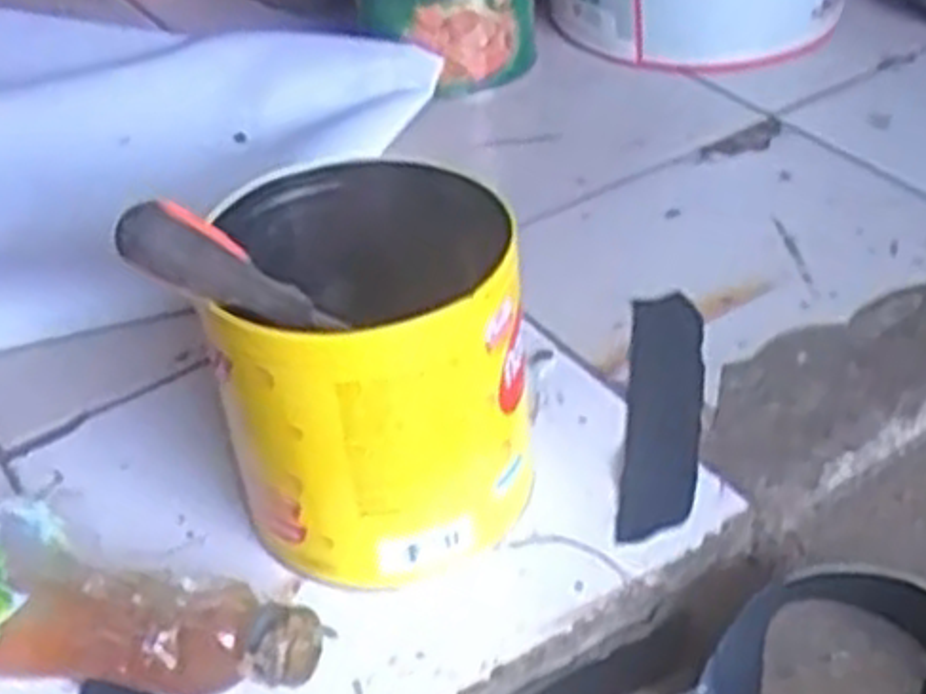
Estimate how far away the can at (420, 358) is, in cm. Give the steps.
Endpoints: (363, 158), (363, 590)
Actual size: about 21.5 cm
Size in the image = 590 - 158 = 432 px
Focal length: about 1250 px
Distance from the camera = focal length * actual size / size in the image = 1250 * 21.5 / 432 = 62.2 cm
